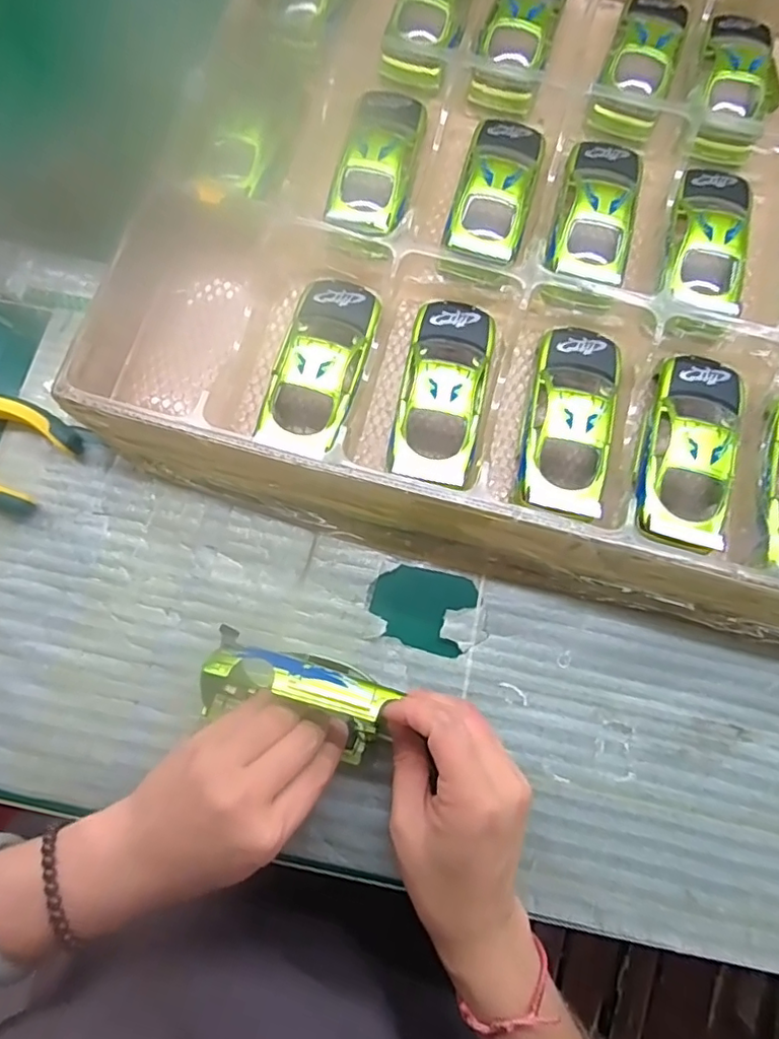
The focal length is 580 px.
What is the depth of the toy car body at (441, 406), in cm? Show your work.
Edge pixels: (462, 303), (424, 481)
Physical size ≈ 11.1 cm
Size in the image = √((462 − 424)² + (481 − 303)²) = 182 px
Distance = focal length × physical size / size in the image = 580 × 11.1 / 182 = 35.4 cm
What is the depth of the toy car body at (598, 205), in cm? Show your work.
Edge pixels: (611, 143), (581, 278)
Physical size ≈ 9.2 cm
Size in the image = √((611 − 581)² + (278 − 143)²) = 138 px
Distance = focal length × physical size / size in the image = 580 × 9.2 / 138 = 38.7 cm
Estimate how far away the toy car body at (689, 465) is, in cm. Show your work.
Edge pixels: (700, 357), (674, 544)
Physical size ≈ 11.3 cm
Size in the image = √((700 − 674)² + (544 − 357)²) = 189 px
Distance = focal length × physical size / size in the image = 580 × 11.3 / 189 = 34.7 cm
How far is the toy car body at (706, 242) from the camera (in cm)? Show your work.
Edge pixels: (717, 170), (699, 307)
Physical size ≈ 9.1 cm
Size in the image = √((717 − 699)² + (307 − 170)²) = 138 px
Distance = focal length × physical size / size in the image = 580 × 9.1 / 138 = 38.2 cm
